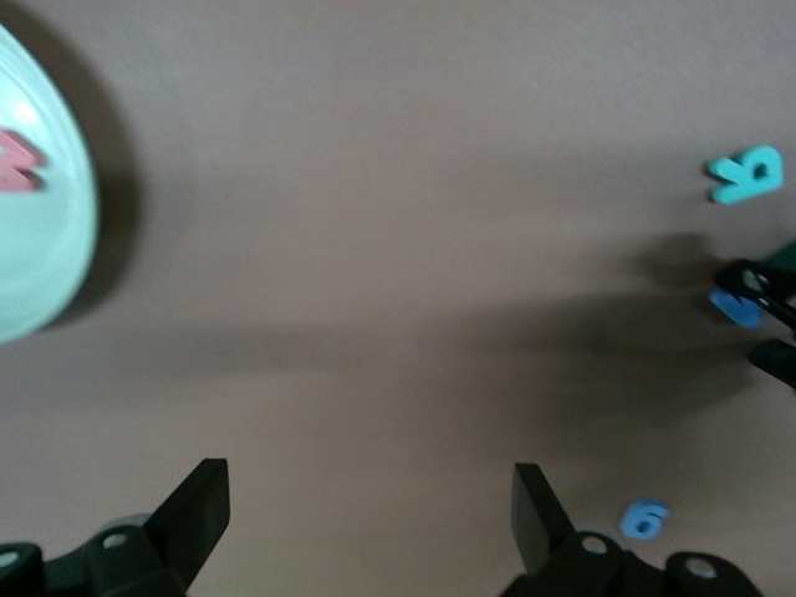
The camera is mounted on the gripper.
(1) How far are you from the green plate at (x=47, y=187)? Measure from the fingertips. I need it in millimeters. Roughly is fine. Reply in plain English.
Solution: I estimate 252 millimetres.
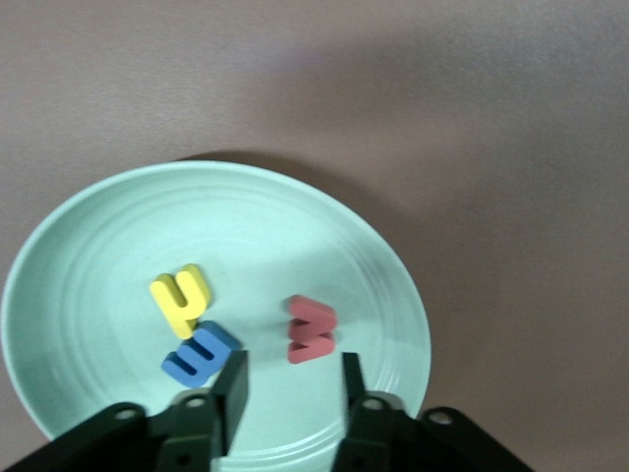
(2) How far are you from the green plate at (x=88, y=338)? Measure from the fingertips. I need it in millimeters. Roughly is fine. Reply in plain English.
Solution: I estimate 113 millimetres.
